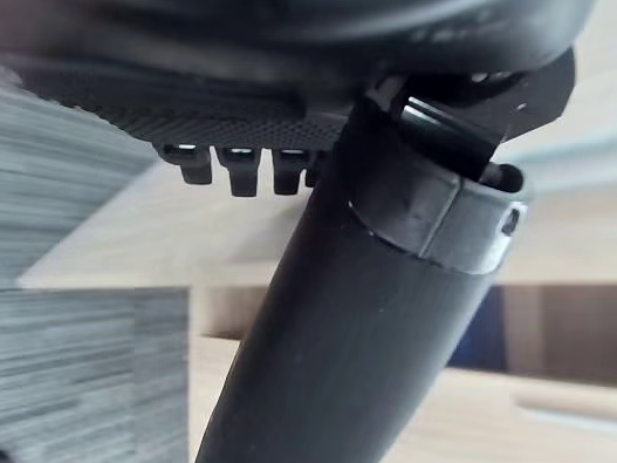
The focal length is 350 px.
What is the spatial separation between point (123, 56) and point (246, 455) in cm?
6.8

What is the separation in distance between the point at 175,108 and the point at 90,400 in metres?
0.713

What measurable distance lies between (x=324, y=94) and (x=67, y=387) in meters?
0.713

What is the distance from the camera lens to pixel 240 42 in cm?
4.6

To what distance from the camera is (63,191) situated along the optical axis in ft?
1.966

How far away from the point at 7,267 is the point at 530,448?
0.715m

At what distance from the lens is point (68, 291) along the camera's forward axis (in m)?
0.583

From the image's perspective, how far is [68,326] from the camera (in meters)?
0.579

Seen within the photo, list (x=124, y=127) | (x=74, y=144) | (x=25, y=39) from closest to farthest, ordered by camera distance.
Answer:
(x=25, y=39) < (x=124, y=127) < (x=74, y=144)

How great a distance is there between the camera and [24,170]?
560 mm

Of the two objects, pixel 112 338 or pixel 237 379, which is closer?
pixel 237 379

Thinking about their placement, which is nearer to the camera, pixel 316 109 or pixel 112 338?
pixel 316 109

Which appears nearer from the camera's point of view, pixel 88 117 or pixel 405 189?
pixel 405 189

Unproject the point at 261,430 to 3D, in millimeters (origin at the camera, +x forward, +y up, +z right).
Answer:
(59, -35, -8)

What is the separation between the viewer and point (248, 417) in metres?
0.060

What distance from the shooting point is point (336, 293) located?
0.169 feet

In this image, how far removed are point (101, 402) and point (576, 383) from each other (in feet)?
2.283

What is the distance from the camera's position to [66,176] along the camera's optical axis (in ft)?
1.987

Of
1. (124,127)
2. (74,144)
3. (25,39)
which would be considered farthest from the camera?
(74,144)

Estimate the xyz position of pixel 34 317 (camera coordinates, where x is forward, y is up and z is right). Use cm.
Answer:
(54.5, -13.7, -44.1)

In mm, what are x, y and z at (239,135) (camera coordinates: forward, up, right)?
(77, 21, -15)

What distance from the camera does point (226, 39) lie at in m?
0.045

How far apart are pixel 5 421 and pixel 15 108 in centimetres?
48.8
